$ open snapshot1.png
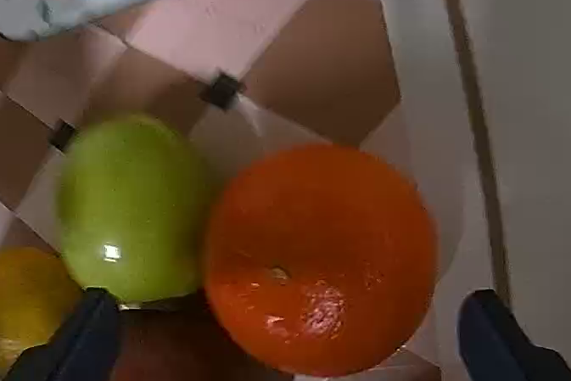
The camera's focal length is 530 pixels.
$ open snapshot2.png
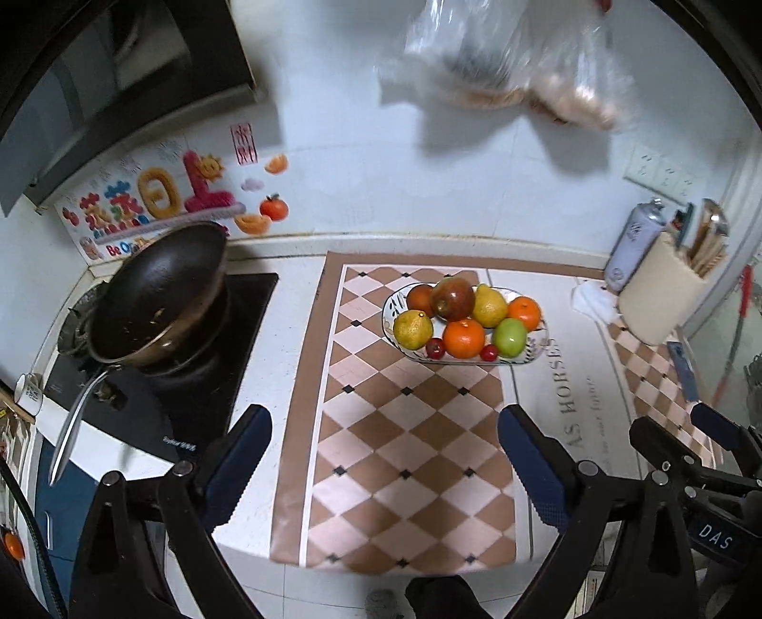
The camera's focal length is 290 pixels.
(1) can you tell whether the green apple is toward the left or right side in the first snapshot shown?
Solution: left
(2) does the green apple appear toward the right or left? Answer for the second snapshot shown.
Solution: right
